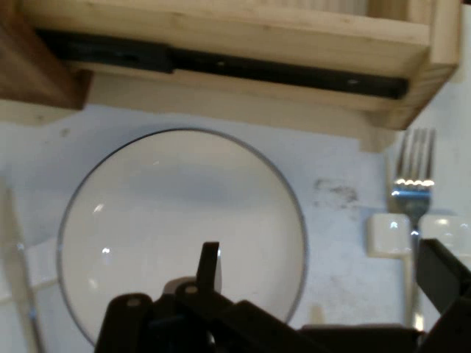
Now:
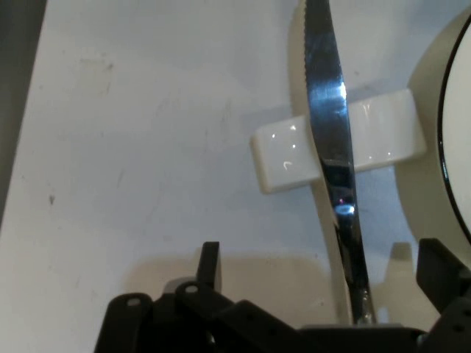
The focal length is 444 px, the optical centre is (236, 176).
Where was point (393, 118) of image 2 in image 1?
[45, 257]
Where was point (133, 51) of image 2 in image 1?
out of view
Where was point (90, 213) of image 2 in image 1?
out of view
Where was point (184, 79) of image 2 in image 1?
out of view
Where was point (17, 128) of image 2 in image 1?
out of view
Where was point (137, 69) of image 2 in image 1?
out of view
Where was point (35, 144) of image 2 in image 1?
out of view
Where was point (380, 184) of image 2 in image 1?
[53, 296]
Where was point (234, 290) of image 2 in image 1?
out of view
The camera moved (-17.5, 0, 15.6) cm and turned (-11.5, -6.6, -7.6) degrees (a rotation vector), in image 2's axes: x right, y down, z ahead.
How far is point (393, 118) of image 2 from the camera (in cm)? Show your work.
Match in image 1: (45, 257)
Lens distortion: small
Without the rotation = (45, 257) rotated by (11.5, 6.6, 7.6) degrees = (102, 144)
Shift in x = 102 - 393 = -291 px
Pixels from centre = 102 - 236 = -134 px
Depth = (focal length · move right - pixels from centre · move ahead) / shift = (444 · (-17.5) - (-134) · 15.6) / (-291) = (-7770 - (-2090.4)) / (-291) = -5679.6 / (-291) = 19.5 cm
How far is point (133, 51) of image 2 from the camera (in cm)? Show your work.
Match in image 1: out of view, so can't triangulate
Depth by eye ≈ 24.2 cm
